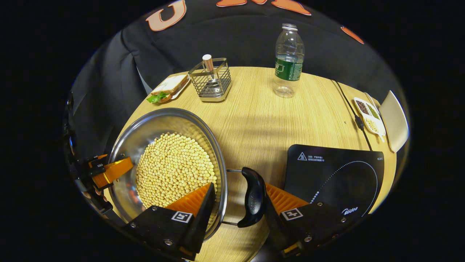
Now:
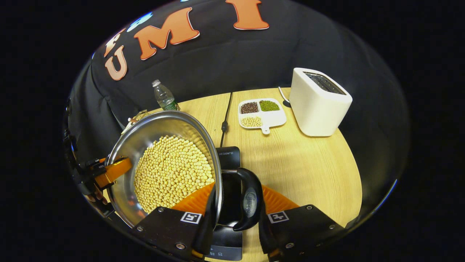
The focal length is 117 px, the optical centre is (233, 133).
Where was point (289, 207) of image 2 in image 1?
on the gripper
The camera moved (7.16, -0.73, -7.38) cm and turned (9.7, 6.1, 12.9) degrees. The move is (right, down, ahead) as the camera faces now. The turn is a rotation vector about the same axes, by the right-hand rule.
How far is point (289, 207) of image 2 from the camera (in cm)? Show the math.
Same point in image 1: it moves with the camera, so can't triangulate
Depth: about 7.4 cm
